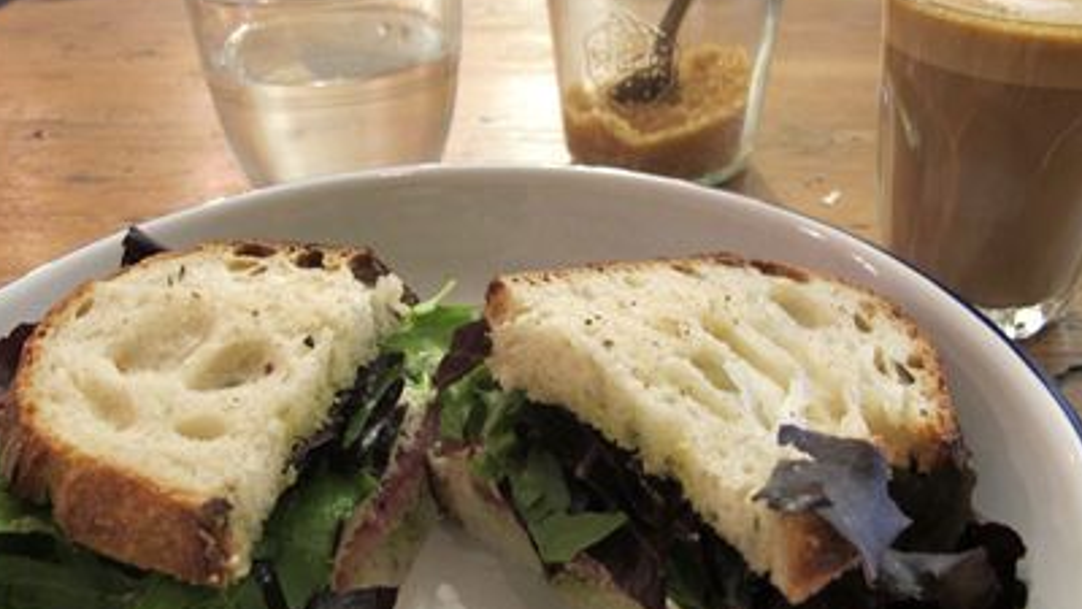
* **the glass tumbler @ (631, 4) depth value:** 46cm
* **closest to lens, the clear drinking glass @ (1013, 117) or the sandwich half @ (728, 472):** The sandwich half
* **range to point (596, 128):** 46cm
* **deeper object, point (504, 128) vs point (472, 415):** Point (504, 128)
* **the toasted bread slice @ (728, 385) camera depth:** 33cm
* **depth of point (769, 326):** 34cm
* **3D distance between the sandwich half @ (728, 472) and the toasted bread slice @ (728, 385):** 3cm
